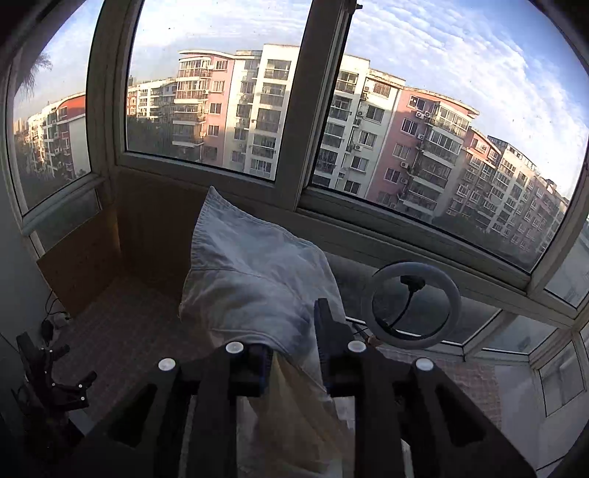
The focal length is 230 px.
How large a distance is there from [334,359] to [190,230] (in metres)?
0.578

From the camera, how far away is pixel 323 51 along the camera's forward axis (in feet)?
0.969

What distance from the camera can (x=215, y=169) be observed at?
514mm

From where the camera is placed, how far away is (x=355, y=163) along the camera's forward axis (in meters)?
0.469

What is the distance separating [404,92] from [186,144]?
53.7 centimetres

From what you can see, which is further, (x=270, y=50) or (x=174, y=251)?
(x=174, y=251)

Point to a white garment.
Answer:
[254,279]

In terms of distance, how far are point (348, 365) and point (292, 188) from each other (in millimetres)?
436

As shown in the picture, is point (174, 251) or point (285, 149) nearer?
point (285, 149)

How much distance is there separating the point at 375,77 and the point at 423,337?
0.611 metres

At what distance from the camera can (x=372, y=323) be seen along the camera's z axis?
0.514 metres

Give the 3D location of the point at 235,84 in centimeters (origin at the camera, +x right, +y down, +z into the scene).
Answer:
(-13.2, -35.2, 39.4)

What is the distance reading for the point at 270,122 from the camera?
434 millimetres

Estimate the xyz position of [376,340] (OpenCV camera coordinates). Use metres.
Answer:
(0.217, 0.258, 0.538)

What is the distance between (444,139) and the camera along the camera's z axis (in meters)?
0.374

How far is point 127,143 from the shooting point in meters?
0.543

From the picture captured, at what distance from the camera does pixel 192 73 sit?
1.278 ft
